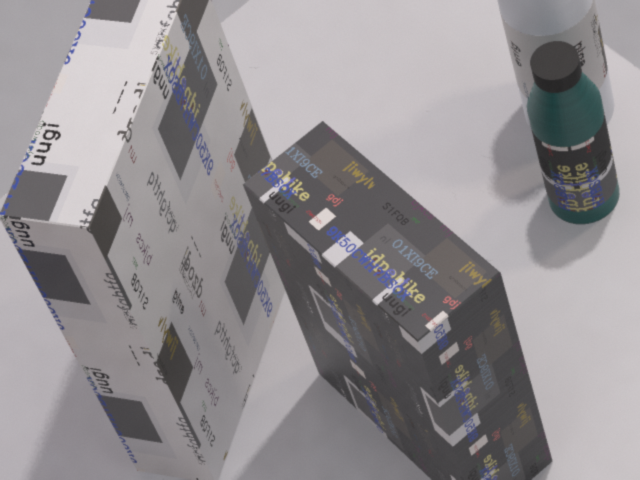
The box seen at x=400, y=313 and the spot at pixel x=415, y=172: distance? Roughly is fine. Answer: 0.3 meters
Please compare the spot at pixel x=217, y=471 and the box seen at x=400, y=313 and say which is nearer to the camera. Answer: the box seen at x=400, y=313
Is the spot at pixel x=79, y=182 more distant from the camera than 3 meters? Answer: no
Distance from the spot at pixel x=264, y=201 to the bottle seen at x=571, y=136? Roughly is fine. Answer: 0.2 meters
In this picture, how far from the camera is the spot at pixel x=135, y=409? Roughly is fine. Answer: 1.5 meters
